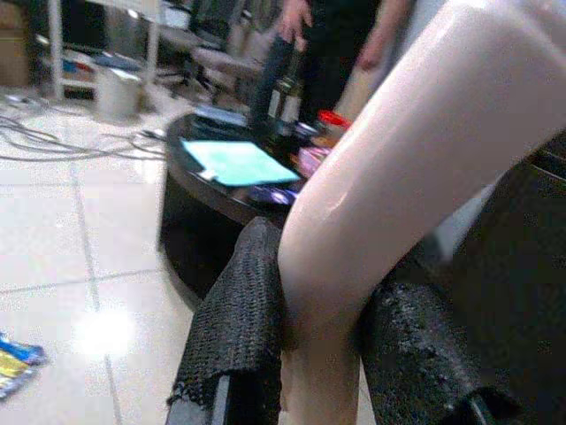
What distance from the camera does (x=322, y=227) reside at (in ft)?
0.22

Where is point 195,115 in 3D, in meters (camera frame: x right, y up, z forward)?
(-0.259, 0.281, 1.072)

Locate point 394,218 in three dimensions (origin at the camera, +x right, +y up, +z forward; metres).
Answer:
(0.019, -0.001, 0.063)

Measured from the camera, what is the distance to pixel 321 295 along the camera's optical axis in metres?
0.07

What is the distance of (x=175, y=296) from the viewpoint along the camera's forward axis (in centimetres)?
102.4

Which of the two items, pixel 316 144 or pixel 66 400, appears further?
pixel 316 144

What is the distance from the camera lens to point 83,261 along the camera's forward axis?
1.05 metres

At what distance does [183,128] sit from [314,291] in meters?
0.99

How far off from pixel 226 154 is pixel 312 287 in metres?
0.87

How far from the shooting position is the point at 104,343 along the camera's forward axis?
0.85m

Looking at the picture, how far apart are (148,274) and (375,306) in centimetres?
109.7

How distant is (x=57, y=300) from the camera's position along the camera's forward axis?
0.91 m

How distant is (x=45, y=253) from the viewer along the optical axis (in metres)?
1.04

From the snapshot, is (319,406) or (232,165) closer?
(319,406)

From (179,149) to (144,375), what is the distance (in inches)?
20.69

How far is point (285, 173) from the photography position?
0.92 meters

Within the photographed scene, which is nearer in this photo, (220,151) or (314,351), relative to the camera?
(314,351)
